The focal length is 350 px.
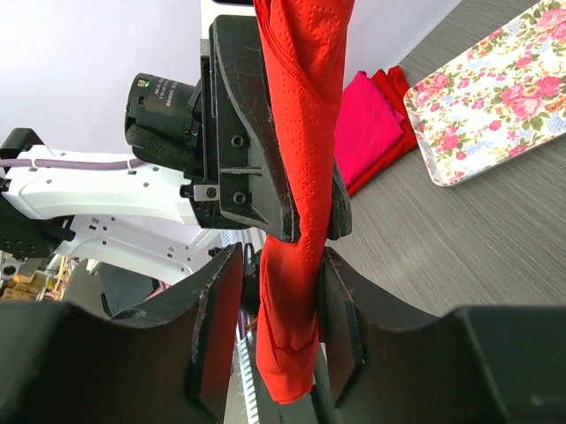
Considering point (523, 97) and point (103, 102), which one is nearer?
point (523, 97)

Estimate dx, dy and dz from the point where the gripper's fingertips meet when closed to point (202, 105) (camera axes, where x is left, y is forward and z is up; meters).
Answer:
(0.044, 0.049, 0.079)

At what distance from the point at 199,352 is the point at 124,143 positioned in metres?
0.695

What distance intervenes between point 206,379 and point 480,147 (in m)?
0.471

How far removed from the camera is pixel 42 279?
3.735 m

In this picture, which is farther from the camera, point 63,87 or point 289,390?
point 63,87

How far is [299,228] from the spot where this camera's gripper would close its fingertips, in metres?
0.034

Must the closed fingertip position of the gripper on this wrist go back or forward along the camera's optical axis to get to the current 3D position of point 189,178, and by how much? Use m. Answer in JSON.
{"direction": "forward", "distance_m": 0.152}

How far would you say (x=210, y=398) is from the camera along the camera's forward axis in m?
0.087

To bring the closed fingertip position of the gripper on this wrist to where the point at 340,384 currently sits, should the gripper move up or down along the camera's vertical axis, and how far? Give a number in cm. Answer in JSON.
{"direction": "down", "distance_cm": 2.5}

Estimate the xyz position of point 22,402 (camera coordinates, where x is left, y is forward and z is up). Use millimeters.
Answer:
(23, 30, -17)

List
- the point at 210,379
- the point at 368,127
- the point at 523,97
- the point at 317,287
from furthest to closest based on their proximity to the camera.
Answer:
the point at 368,127
the point at 523,97
the point at 317,287
the point at 210,379

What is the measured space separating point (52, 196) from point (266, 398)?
404 mm

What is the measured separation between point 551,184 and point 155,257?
1.595ft

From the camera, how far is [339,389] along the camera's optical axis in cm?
8.6

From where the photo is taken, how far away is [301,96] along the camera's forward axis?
10.2cm

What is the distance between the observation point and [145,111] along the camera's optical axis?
251 millimetres

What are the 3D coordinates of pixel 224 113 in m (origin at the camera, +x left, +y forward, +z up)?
(0.031, 0.179, 0.051)

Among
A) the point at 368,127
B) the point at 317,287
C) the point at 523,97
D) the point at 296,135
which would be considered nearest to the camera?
the point at 296,135

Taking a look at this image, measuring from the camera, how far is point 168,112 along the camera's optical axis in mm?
252

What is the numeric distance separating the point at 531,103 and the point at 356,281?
456 mm

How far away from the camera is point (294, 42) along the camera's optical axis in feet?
0.324

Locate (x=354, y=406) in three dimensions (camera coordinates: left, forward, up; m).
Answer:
(-0.016, 0.077, -0.044)

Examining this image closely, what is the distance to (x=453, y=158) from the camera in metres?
0.469

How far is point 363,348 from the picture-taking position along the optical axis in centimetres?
6.3

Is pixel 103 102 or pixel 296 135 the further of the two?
pixel 103 102

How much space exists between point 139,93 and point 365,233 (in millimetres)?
378
